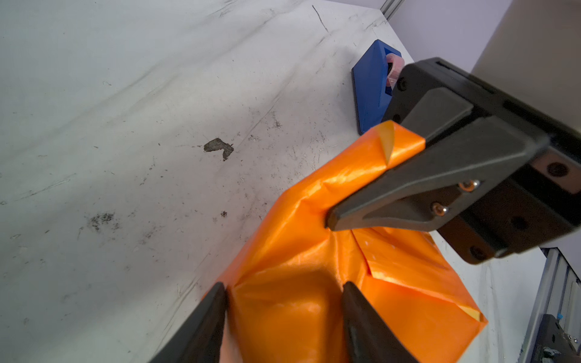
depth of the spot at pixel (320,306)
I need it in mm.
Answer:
83 mm.
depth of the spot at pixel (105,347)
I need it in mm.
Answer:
148 mm.
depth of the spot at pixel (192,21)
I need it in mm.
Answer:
286 mm.
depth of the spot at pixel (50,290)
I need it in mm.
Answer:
147 mm.
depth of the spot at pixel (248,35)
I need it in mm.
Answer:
321 mm.
